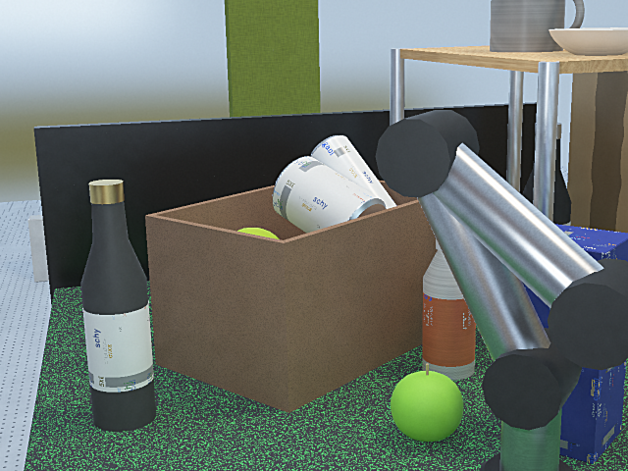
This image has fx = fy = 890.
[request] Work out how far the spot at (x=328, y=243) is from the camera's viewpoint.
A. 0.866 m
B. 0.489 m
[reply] A
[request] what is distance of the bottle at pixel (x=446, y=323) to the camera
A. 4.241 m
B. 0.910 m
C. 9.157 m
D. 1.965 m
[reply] B
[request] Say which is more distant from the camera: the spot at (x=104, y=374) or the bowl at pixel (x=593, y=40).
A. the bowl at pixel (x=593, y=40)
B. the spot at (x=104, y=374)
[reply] A
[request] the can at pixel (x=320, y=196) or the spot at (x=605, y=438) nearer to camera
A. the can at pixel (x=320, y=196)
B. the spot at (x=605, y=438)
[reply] B
